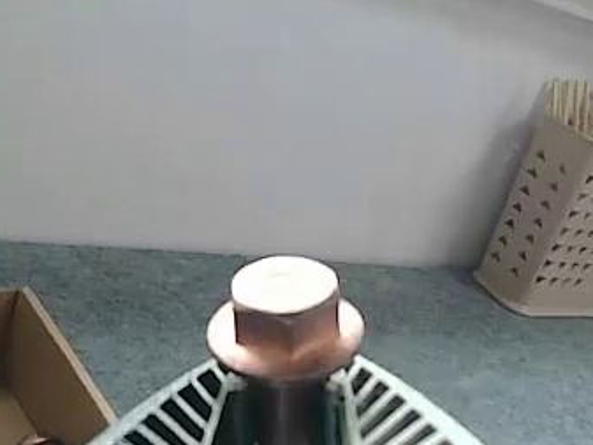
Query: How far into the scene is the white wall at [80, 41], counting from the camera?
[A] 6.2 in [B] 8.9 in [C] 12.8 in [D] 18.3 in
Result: D
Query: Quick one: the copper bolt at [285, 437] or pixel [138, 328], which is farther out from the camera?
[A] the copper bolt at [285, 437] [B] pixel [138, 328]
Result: B
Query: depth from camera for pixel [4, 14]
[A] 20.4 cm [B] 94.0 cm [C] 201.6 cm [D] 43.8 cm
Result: D
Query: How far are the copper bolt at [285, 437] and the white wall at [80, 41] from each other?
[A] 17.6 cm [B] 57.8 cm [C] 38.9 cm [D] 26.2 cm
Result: C
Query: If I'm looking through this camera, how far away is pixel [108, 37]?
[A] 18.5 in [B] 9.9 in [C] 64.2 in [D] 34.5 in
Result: A
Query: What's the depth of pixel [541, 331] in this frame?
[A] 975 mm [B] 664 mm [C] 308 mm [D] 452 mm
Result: B
